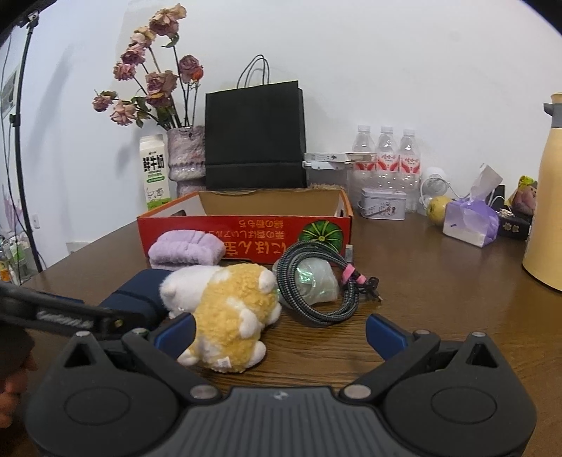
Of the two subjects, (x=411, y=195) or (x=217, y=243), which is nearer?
(x=217, y=243)

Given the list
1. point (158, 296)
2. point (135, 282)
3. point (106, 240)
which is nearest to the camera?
point (158, 296)

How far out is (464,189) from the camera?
61.1 cm

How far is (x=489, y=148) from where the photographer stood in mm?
542

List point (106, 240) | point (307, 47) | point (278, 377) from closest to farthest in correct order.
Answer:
point (278, 377)
point (106, 240)
point (307, 47)

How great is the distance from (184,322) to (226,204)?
487 millimetres

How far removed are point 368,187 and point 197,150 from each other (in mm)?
458

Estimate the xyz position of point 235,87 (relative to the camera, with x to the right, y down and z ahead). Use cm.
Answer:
(-13.5, -48.3, 63.9)

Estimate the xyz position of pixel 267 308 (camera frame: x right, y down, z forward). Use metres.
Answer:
(-0.012, 0.045, 0.211)

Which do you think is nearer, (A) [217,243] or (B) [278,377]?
(B) [278,377]

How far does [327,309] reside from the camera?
25.9cm

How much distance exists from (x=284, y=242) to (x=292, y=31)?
2.121 ft

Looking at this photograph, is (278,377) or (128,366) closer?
(128,366)

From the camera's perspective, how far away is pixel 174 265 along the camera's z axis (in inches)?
12.88

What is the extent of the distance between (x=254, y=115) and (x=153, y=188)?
33.4 cm

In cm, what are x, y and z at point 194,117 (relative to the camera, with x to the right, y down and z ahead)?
(-27.2, -42.1, 69.7)

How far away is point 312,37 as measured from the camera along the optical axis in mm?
540

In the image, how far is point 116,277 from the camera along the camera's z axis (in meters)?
0.336

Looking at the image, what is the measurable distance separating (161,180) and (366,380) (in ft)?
2.349

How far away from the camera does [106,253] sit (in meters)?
0.435

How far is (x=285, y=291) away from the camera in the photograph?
0.229m

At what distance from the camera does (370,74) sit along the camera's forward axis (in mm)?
556

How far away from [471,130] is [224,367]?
81.8cm
